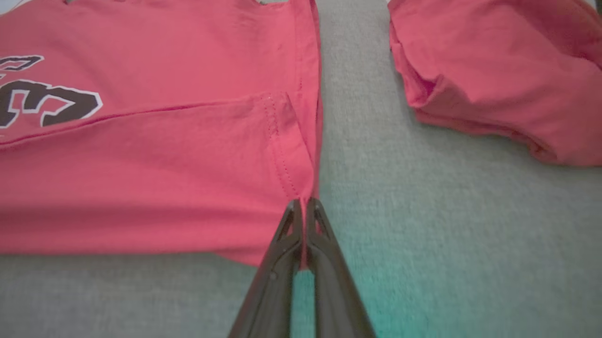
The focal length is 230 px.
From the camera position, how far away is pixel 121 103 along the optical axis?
0.146m

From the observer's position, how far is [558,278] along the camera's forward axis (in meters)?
0.110

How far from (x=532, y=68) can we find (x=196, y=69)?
20.7 centimetres

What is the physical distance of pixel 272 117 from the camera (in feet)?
0.445

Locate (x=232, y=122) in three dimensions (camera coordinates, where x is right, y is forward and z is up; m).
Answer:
(-0.041, 0.136, 0.038)

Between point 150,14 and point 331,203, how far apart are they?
21.9cm

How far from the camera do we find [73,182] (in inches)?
4.70

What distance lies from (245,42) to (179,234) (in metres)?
0.145

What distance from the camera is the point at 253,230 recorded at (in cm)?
11.3

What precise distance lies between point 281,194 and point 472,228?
3.97 inches

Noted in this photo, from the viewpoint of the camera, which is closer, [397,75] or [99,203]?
[99,203]

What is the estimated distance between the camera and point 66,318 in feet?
0.323

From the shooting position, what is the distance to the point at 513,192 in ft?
0.423

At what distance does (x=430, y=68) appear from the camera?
136mm

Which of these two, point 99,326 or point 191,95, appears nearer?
point 99,326

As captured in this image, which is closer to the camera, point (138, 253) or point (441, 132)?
point (138, 253)

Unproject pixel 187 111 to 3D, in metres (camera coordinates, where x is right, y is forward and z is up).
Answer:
(-0.067, 0.136, 0.045)

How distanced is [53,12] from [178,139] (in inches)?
7.97

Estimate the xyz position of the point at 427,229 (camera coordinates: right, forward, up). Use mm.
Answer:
(65, 118, -21)

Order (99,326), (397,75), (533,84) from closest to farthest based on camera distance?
(99,326)
(533,84)
(397,75)

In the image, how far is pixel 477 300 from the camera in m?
0.105

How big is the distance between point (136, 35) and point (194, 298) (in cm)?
20.1

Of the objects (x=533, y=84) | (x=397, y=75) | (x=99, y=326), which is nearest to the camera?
(x=99, y=326)
